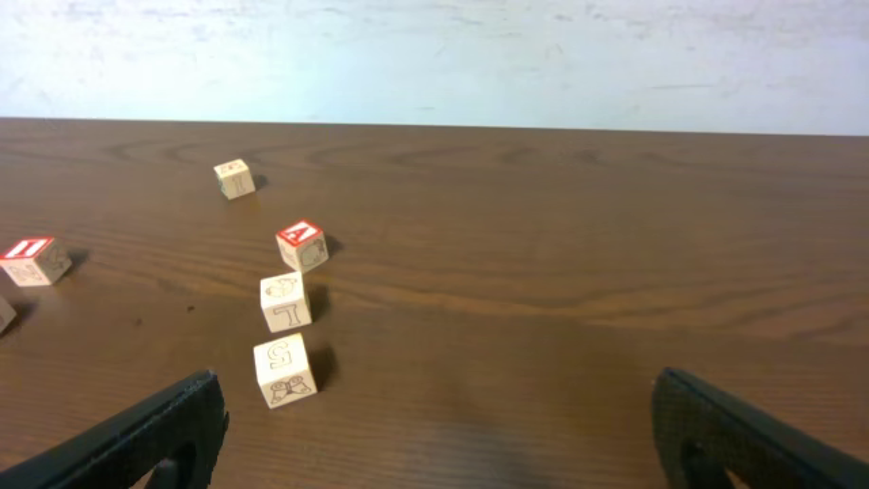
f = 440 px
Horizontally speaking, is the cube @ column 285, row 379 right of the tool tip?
no
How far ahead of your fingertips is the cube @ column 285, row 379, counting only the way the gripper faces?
That'd be 133 mm.
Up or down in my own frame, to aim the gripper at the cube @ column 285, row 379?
Move down.
